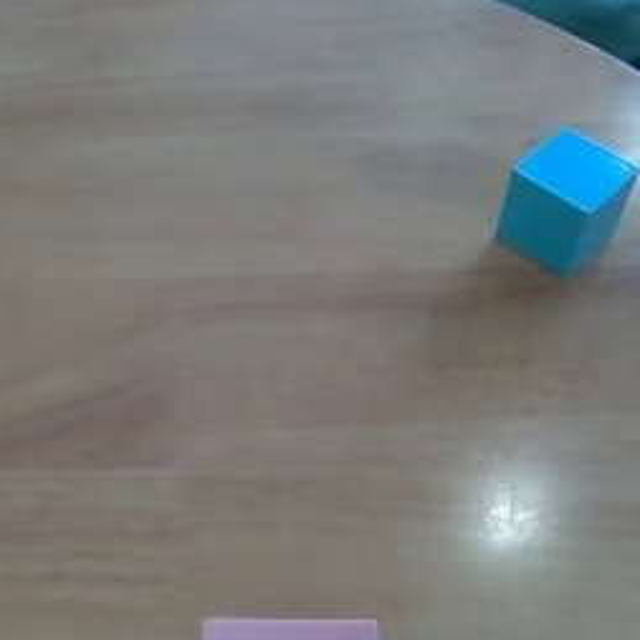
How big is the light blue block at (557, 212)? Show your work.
Real size ≈ 4.1 cm
Opposite edges: (532, 257), (596, 145)
Size in pixels = √((596 − 532)² + (257 − 145)²) = 129 px
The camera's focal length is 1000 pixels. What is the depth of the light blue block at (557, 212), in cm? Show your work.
Depth = focal length × real size ÷ size in pixels = 1000 × 4.1 ÷ 129 = 31.8 cm
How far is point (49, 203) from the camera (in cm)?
36.1
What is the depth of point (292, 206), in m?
0.36
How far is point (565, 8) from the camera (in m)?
1.75
